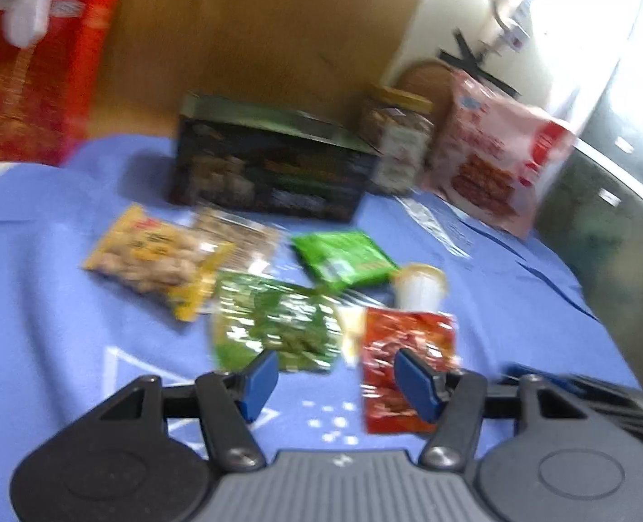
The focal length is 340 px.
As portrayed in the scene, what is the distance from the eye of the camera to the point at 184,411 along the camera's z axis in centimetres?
8.3

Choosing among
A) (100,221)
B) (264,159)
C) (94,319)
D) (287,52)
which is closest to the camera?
(94,319)

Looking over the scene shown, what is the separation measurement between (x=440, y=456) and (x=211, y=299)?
18.0cm

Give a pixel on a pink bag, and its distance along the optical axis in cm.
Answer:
(493, 156), 48.4 cm

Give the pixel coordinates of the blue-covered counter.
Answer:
(38, 319)

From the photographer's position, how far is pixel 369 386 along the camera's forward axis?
199mm

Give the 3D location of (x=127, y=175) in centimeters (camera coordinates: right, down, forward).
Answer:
(-20.1, -8.9, 30.0)

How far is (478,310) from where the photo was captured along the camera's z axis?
0.31m

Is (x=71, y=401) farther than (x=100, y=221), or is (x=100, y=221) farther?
(x=100, y=221)

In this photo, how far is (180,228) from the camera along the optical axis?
0.725 ft

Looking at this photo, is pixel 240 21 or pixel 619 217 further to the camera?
pixel 619 217

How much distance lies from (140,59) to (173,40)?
0.168ft

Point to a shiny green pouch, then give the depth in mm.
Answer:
(275, 324), 207 mm

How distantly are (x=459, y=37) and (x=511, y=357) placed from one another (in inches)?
20.46

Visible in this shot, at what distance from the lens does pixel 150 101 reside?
1.289 ft

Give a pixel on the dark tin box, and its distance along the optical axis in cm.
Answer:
[270,174], 30.9 cm

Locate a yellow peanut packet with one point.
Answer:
(157, 260)

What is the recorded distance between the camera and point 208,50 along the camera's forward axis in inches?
14.76

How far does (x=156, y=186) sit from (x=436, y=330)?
0.944 feet

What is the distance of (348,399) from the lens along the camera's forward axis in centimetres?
19.2

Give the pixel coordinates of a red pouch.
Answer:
(383,377)

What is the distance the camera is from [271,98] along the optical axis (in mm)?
455

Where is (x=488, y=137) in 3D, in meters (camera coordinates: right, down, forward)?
(0.269, -0.206, 0.479)
